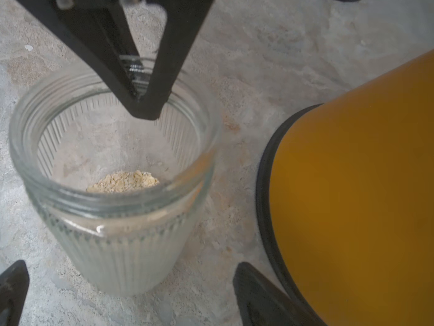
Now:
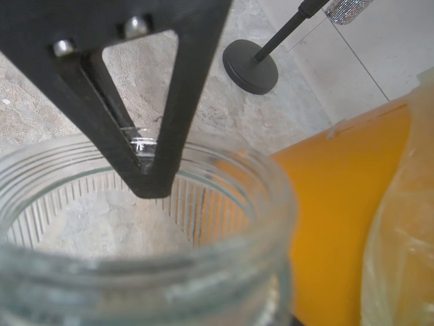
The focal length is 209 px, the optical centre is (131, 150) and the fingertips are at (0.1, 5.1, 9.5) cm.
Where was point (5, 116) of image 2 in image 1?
[29, 64]
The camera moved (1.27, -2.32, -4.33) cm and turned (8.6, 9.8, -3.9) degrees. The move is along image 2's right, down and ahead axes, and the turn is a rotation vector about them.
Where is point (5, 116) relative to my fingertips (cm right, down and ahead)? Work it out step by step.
Match in image 1: (29, 64)
Lens distortion: small, but non-square pixels can throw off triangulation
Depth by eye ≈ 26.3 cm
Right of the camera ≈ -15.9 cm
Down from the camera ≈ -4.0 cm
From the fingertips = (right, down, depth) - fingertips = (-15.9, -4.0, 26.3) - (0.1, 5.1, 9.5) = (-16.0, -9.1, 16.8) cm
Would closing now pinch that exact spot? no
